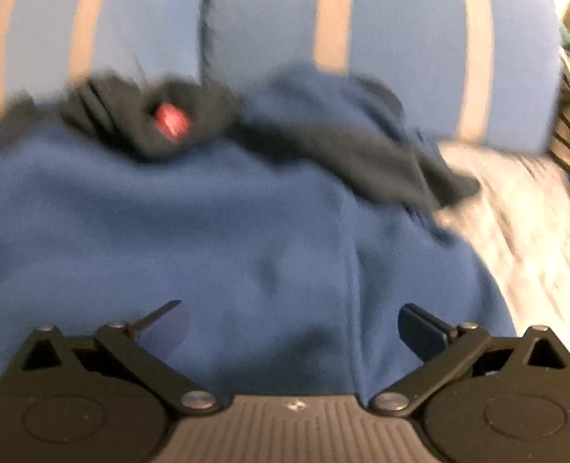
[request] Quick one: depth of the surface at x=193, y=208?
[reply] About 245 mm
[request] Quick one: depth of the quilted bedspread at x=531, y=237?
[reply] About 295 mm
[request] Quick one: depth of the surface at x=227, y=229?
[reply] About 243 mm
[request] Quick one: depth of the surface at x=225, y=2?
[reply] About 376 mm
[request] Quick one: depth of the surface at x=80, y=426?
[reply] About 43 mm
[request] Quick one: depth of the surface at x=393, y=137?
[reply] About 281 mm
